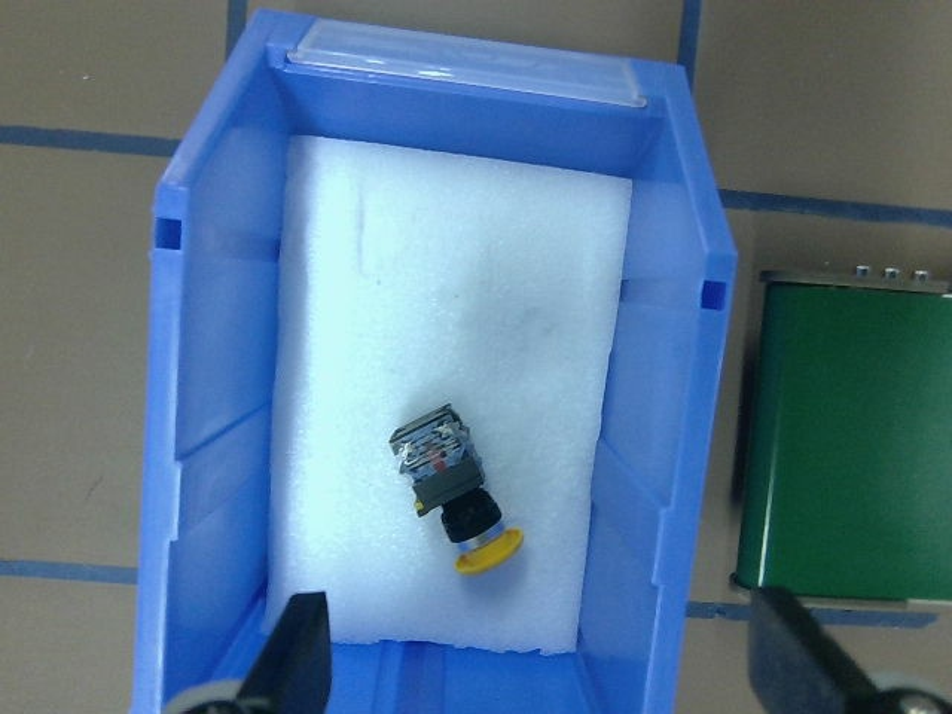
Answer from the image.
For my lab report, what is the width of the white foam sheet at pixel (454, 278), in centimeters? It measures about 16.7 centimeters.
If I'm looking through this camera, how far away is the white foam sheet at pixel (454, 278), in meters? Maybe 0.348 meters.
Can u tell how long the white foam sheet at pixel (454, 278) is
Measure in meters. It's 0.252 meters long.
